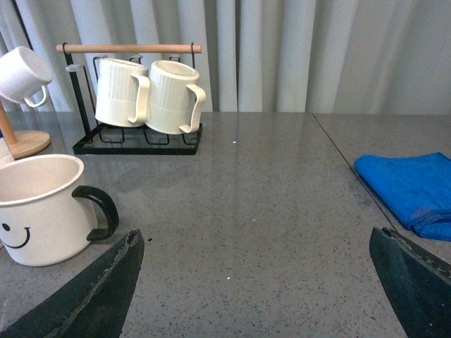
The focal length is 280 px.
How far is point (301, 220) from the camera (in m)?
0.355
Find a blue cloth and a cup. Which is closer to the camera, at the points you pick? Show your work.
Blue cloth: pixel (412, 186), depth ≈ 38.8 cm
Cup: pixel (44, 207), depth ≈ 25.3 cm
Depths: 25.3 < 38.8
Closer: cup
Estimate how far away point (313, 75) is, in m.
0.722
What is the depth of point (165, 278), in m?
0.277
